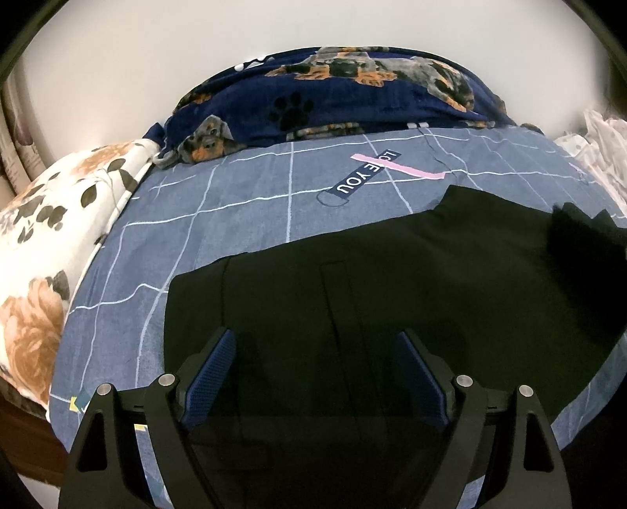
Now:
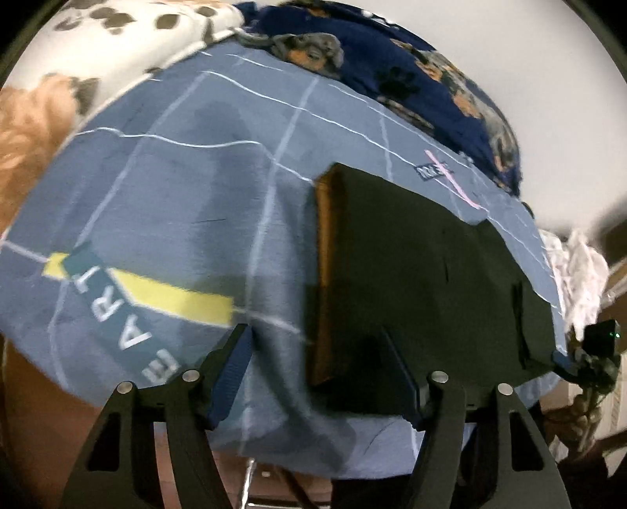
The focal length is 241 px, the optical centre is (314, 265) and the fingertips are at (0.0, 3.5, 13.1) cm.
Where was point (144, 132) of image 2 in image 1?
[98, 302]
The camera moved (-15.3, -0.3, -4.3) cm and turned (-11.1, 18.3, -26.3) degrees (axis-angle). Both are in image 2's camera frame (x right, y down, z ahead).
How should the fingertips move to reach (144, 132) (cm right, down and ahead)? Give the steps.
Same point in image 1: (98, 302)
Lens distortion: too large to triangulate
Estimated depth ~ 14.8 cm
Right of the camera ~ -14.9 cm
Down from the camera ~ -11.6 cm
From the fingertips = (right, down, depth) - fingertips = (-14.9, -11.6, 14.8) - (0.0, 3.5, 13.1) = (-14.9, -15.1, 1.7) cm
Would the fingertips close on that exact spot? no
